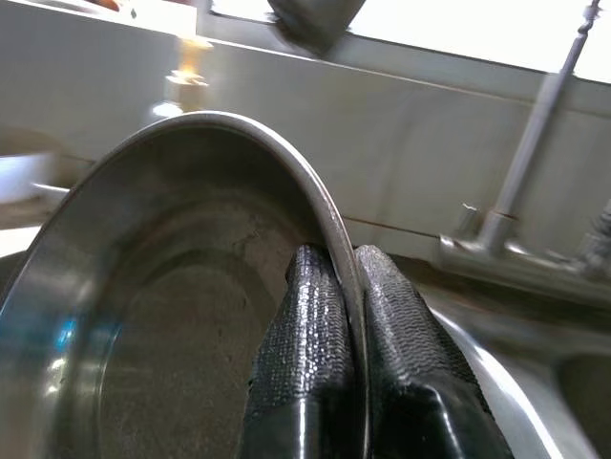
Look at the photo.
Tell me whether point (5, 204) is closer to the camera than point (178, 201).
No.
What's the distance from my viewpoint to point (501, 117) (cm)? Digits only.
38.1
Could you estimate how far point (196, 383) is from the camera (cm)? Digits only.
14.5
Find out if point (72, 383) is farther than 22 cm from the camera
No.
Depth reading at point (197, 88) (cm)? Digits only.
35.0
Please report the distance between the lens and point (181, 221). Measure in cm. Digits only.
16.7
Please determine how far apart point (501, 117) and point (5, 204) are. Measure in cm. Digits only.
49.9
